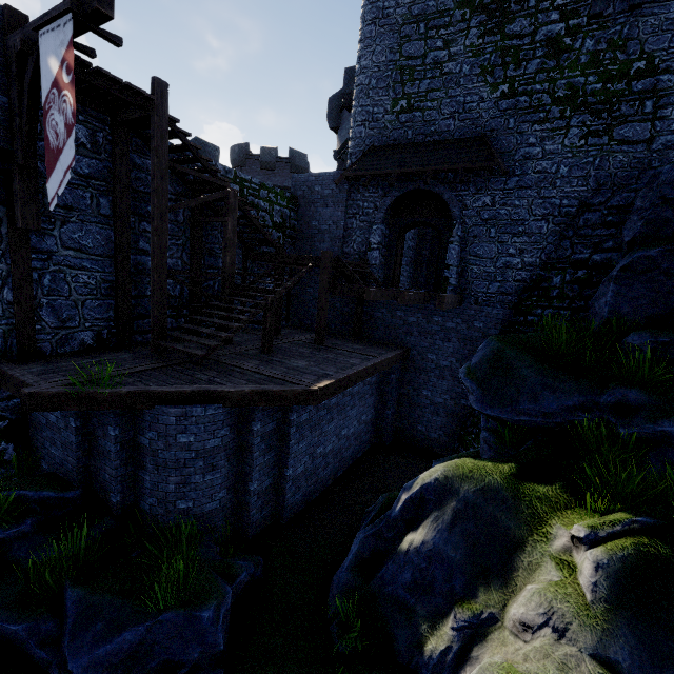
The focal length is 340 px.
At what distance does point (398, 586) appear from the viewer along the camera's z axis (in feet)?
19.7

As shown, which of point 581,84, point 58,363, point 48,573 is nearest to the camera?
point 48,573

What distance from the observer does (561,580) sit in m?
4.82

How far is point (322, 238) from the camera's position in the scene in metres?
15.1

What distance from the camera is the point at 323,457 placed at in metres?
10.1

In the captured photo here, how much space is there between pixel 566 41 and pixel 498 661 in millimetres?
15344

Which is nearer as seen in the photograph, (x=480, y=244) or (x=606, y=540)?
(x=606, y=540)

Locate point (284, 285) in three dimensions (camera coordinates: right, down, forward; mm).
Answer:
(-1611, -1578, 10414)

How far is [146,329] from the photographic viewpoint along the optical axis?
10.3 m

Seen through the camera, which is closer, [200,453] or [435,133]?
[200,453]

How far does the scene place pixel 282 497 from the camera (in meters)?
8.70

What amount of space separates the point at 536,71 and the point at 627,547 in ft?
43.1

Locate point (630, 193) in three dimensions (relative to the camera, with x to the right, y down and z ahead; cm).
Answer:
(830, -407, 953)

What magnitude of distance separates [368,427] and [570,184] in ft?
34.7

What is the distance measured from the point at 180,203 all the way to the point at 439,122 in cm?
966

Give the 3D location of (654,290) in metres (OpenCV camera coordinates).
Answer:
(7.06, -1.04, 7.49)

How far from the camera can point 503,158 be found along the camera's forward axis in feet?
37.6

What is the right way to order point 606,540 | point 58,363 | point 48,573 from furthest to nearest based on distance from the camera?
point 58,363 > point 48,573 > point 606,540

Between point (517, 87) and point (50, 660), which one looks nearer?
point (50, 660)

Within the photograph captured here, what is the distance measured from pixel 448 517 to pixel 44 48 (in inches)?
409

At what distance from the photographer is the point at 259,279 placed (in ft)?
37.2

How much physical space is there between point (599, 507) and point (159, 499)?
8070mm

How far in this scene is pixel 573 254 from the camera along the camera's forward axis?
10.5m
